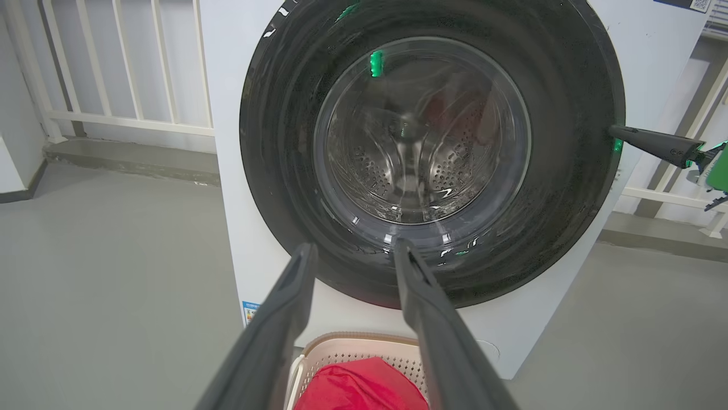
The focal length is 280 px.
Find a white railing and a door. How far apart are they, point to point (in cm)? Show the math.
White railing: at (126, 57), depth ≈ 108.1 cm
Door: at (273, 142), depth ≈ 36.2 cm
Gap in the image plane ≈ 99.9 cm
Depth gap = 108.1 − 36.2 = 71.9 cm
Straight-line distance = √(gap in the image plane² + depth gap²) = √(99.9² + 71.9²) = 123.1 cm
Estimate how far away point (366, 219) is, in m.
0.445
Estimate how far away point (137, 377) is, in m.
0.494
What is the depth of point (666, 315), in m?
0.797
